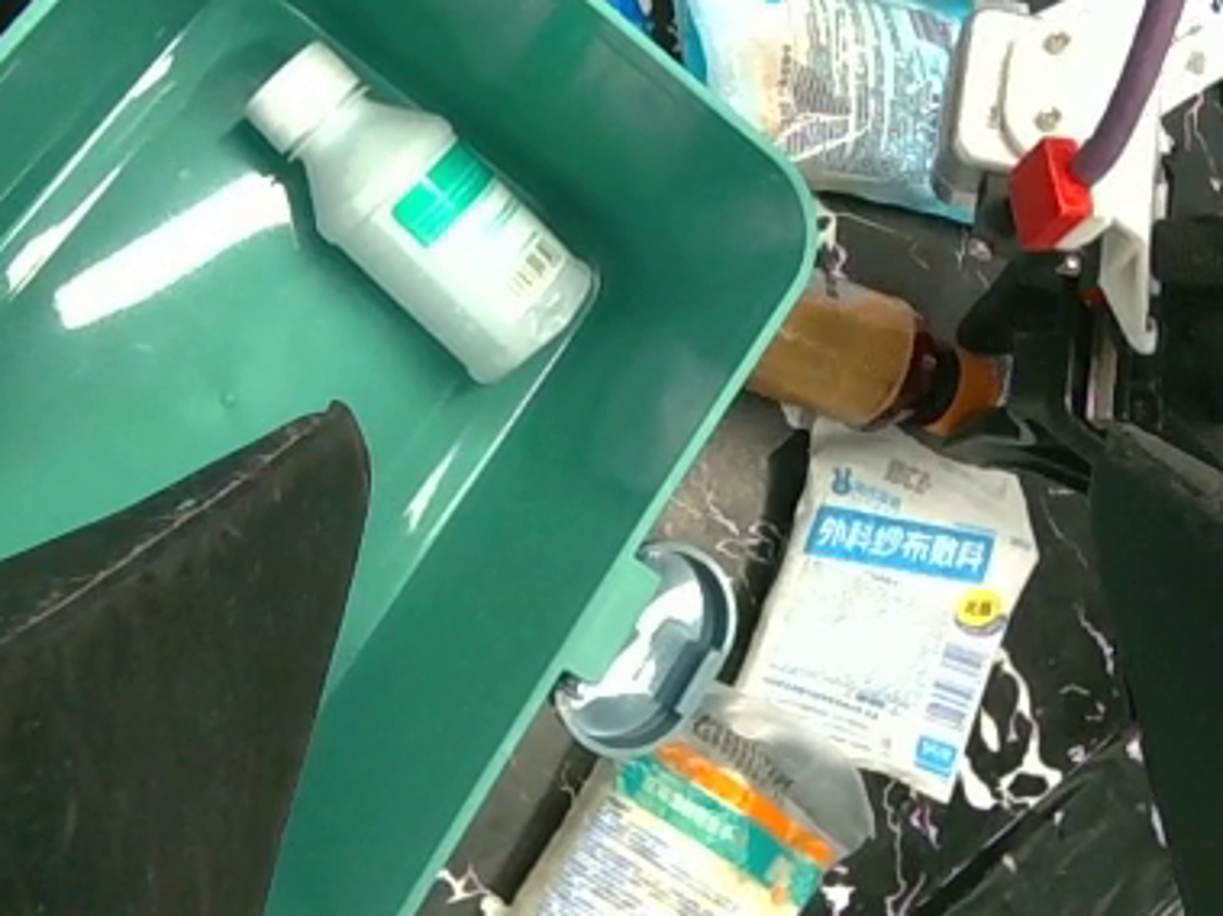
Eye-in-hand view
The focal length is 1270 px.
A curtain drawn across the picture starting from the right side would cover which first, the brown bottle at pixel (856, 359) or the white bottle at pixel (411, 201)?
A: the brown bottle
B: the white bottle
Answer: A
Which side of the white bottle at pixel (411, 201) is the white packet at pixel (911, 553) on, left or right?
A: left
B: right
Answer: B
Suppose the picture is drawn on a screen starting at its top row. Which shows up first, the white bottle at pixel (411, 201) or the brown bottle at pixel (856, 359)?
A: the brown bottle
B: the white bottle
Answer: B
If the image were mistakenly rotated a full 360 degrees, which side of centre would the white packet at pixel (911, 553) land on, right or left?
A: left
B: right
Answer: B
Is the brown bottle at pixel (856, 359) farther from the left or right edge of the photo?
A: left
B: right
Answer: A
